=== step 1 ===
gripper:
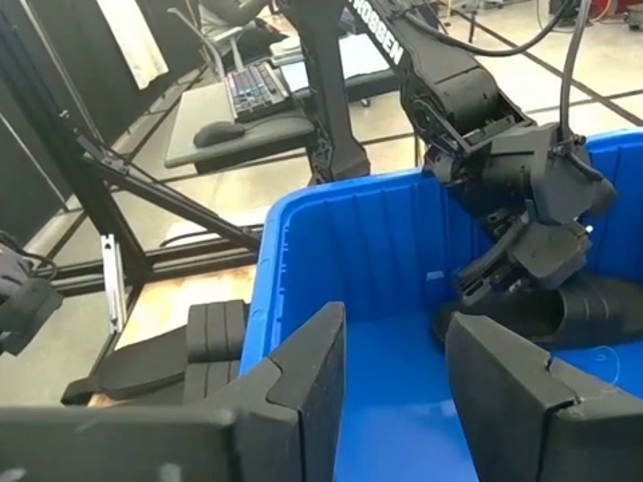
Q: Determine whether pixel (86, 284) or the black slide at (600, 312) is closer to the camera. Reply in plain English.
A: The black slide at (600, 312), I think.
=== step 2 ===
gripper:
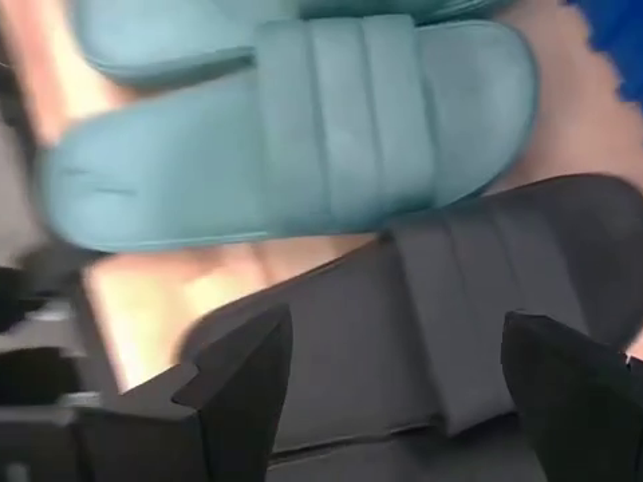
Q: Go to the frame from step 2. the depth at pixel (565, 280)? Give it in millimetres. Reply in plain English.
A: 173 mm or so.
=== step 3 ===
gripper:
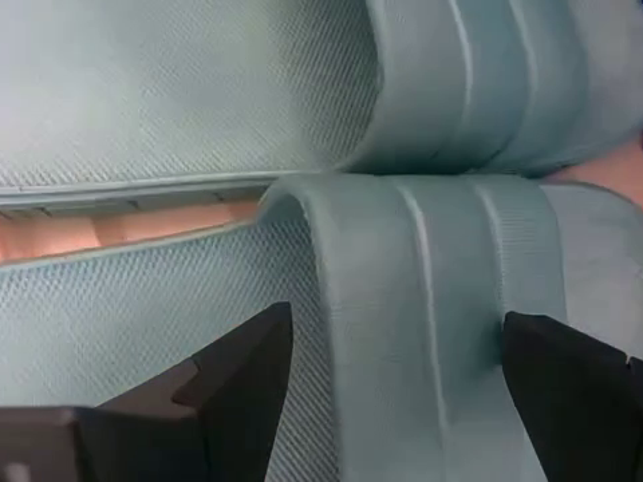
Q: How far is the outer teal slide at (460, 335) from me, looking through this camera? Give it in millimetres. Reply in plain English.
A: Roughly 98 mm from the viewpoint.
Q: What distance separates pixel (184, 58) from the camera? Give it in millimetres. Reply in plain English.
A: Approximately 139 mm.
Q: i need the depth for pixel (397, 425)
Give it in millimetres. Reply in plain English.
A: 90 mm.
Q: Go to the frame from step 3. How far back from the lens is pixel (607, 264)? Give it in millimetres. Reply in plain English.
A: Roughly 132 mm from the viewpoint.
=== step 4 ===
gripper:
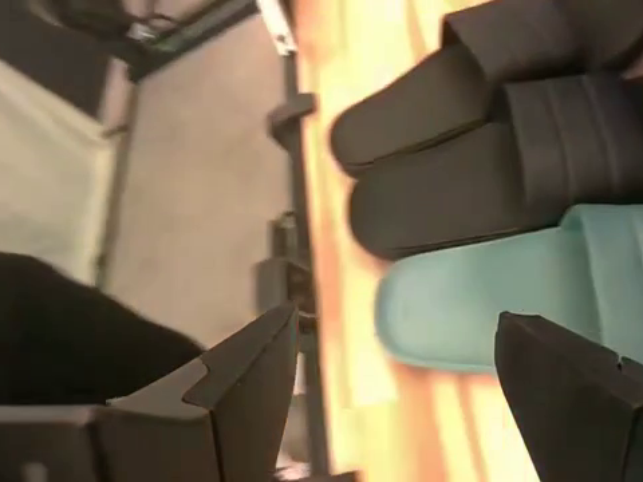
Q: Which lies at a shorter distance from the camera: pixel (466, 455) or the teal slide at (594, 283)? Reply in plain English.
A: I'd say the teal slide at (594, 283).
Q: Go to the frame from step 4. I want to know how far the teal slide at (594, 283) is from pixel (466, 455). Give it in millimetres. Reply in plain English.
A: Estimated: 136 mm.
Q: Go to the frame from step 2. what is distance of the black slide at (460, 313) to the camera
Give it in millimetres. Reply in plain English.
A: The black slide at (460, 313) sits about 172 mm away.
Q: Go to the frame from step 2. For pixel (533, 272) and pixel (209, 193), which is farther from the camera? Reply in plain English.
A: Pixel (209, 193) is deeper.
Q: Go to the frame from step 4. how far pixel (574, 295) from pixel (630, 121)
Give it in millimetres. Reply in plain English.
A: approx 109 mm
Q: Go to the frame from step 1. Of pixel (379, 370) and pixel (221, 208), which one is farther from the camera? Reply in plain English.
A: Probably pixel (221, 208).
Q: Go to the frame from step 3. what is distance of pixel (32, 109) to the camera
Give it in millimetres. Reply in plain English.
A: It's 131 mm away.
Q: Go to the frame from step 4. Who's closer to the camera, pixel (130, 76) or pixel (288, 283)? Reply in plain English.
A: Going with pixel (288, 283).
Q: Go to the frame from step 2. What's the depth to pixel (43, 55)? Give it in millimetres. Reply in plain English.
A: Looks like 290 mm.
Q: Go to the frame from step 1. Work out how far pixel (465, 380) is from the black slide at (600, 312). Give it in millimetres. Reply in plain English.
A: Just about 452 mm.
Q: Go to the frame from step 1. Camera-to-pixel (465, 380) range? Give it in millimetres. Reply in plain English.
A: About 87 mm.
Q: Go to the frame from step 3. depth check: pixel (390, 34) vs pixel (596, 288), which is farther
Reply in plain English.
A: It's pixel (596, 288).
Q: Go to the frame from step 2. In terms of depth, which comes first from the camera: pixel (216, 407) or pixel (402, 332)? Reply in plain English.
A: Pixel (216, 407) is closest.
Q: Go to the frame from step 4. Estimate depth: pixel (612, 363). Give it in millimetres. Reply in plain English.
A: 68 mm from the camera.
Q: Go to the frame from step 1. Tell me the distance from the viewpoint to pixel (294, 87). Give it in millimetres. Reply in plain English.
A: Its depth is about 1031 mm.
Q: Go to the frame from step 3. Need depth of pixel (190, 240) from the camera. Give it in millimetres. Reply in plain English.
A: It's 125 mm away.
